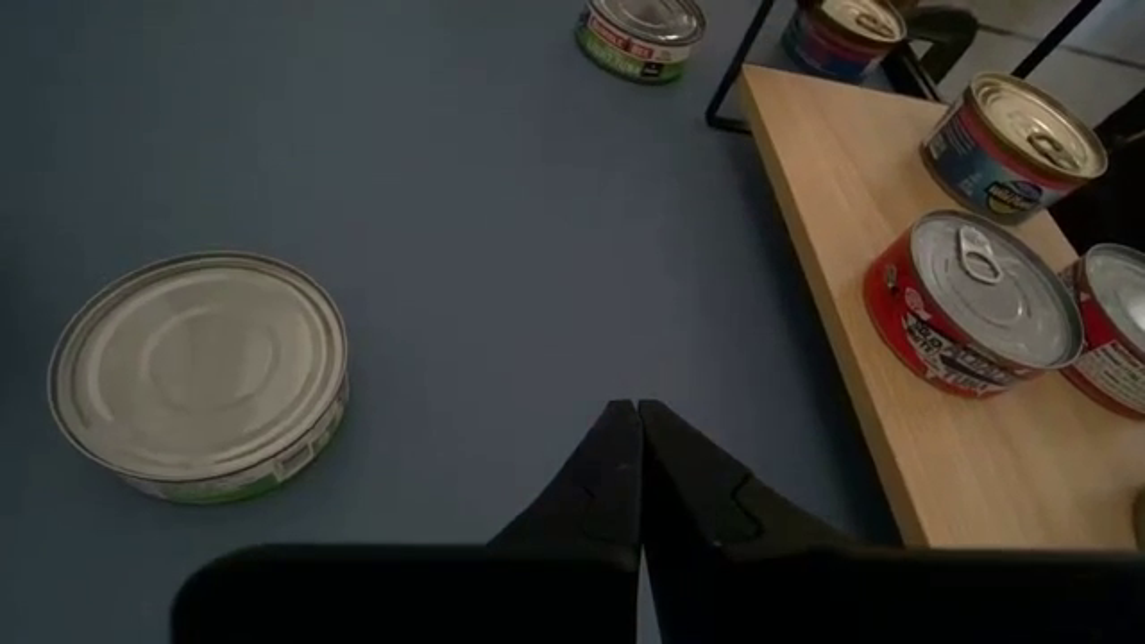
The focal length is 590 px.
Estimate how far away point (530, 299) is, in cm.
27.8
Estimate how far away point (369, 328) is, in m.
0.248
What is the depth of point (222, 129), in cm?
28.4
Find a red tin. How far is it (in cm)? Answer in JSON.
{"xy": [977, 294], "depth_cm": 25.4}
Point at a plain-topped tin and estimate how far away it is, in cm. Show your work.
Position in the image: (197, 380)
Edges: (198, 254), (198, 503)
Apparent size = 503 − 254 = 249 px
Actual size ≈ 8.7 cm
Distance from the camera = focal length × actual size ÷ apparent size = 590 × 8.7 ÷ 249 = 20.6 cm
